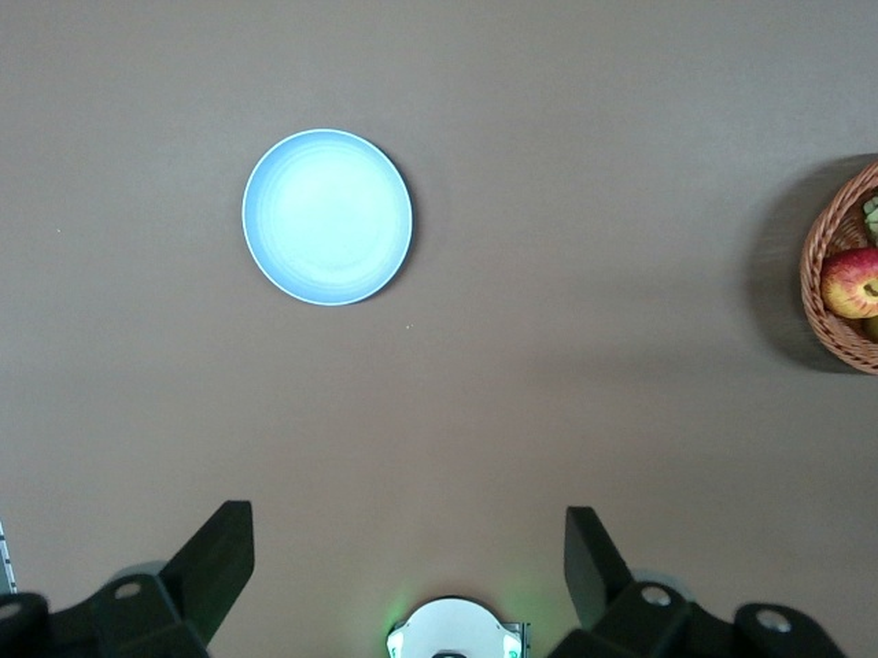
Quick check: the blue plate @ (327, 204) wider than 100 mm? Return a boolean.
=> True
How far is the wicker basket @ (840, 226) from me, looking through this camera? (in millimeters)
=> 583
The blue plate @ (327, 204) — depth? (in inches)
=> 24.7
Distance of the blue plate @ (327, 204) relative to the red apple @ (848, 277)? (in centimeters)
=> 56.6
